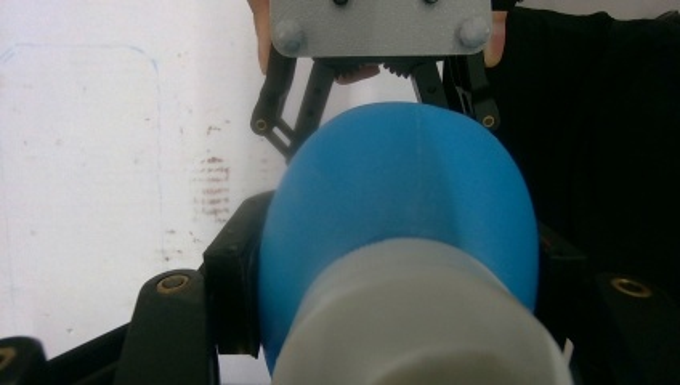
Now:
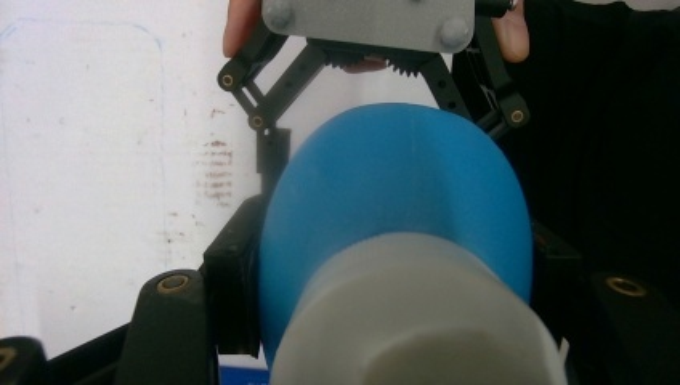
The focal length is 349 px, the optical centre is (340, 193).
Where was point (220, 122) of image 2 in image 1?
[216, 139]
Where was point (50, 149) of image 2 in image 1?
[47, 171]
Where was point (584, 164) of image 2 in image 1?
[577, 169]
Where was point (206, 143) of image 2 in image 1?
[202, 160]
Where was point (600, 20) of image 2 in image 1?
[584, 29]
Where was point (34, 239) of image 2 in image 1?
[30, 262]
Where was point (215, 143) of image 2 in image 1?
[212, 160]
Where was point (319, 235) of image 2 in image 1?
[315, 240]
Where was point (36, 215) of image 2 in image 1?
[32, 237]
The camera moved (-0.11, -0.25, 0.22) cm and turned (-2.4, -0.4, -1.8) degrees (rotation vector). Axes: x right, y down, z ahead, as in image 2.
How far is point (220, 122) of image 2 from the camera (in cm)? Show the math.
Same point in image 1: (216, 139)
Lens distortion: small
Corrected for the turn = (216, 139) rotated by (2.4, 0.4, 1.8) degrees = (220, 120)
Parallax in y = 120 − 122 = -2 px, too small to triangulate
Depth by eye ≈ 37.2 cm
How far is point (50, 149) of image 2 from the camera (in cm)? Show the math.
Same point in image 1: (47, 171)
Lens distortion: small
Corrected for the turn = (47, 171) rotated by (2.4, 0.4, 1.8) degrees = (51, 147)
Parallax in y = 147 − 149 = -2 px, too small to triangulate
Depth by eye ≈ 38.3 cm
